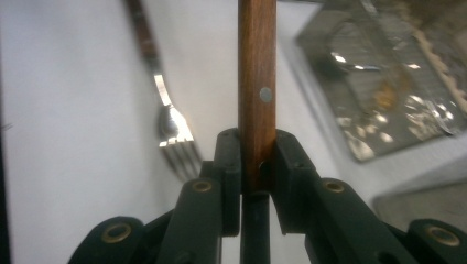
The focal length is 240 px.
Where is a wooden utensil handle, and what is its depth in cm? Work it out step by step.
Position in the image: (254, 95)
Edges: (239, 96), (274, 96)
Apparent span = 274 - 239 = 35 px
Actual span: about 1.3 cm
Distance from the camera = focal length * actual span / apparent span = 240 * 1.3 / 35 = 8.9 cm
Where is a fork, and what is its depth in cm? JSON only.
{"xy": [177, 145], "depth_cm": 16.4}
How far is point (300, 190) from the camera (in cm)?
7.3
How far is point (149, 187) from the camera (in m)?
0.147
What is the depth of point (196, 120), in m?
0.177
